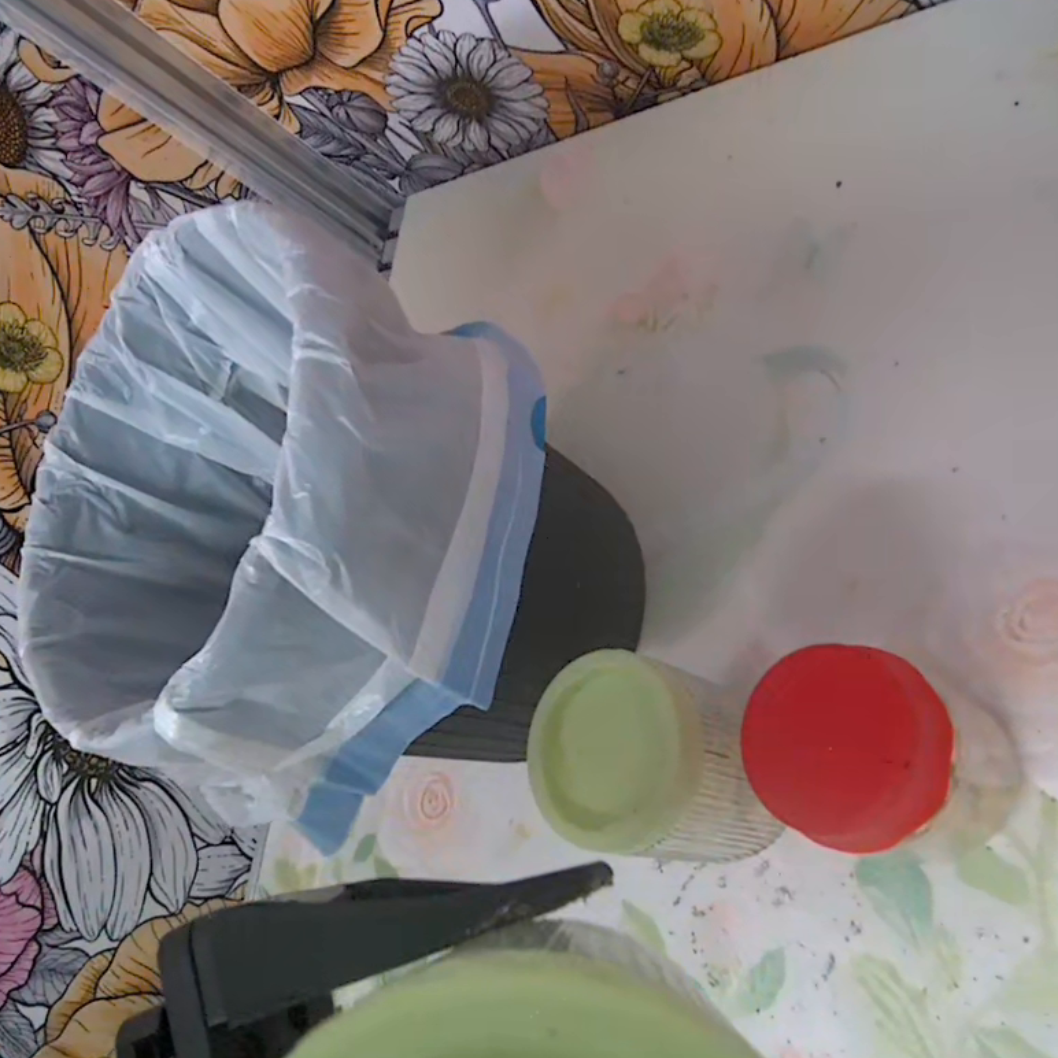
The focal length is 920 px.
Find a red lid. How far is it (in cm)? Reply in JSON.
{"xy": [851, 744], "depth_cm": 32.4}
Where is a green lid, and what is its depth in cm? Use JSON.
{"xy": [620, 750], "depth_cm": 38.4}
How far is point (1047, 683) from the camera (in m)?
0.402
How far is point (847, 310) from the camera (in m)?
0.503
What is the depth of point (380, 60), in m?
0.663
